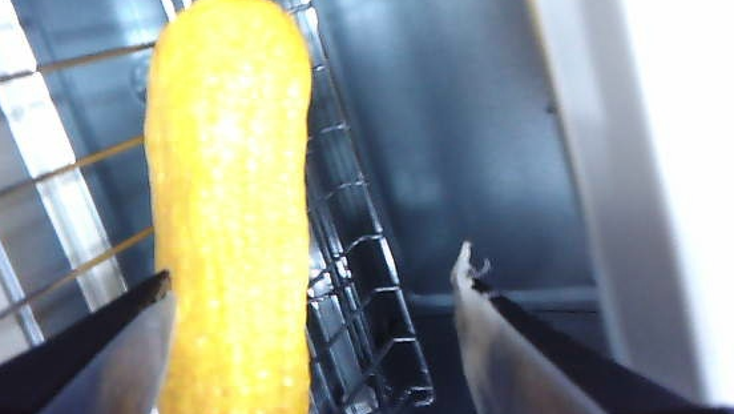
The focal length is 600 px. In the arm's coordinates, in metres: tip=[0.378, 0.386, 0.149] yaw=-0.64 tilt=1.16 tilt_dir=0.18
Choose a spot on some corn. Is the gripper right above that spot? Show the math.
Corn: pixel (230, 240)
Where the gripper would land: (318, 287)
Gap right in the picture: about -0.005 m
Gap up in the picture: about 0.012 m
Picture right, in the arm's axes = (cos(yaw), sin(yaw)) = (cos(-0.64), sin(-0.64)) = (0.802, -0.597)
Picture up, in the arm's axes = (-sin(yaw), cos(yaw)) = (0.597, 0.802)
Move = gap right * picture right + gap up * picture up = -0.005 * (0.802, -0.597) + 0.012 * (0.597, 0.802) = (0.003, 0.013) m
New position = tip + move = (0.378, 0.386) + (0.003, 0.013) = (0.381, 0.399) m
Distance to move = sqrt(0.003^2 + 0.013^2) = 0.013 m
Lined up (within 0.02 m)? 0.013 < 0.02, so yes
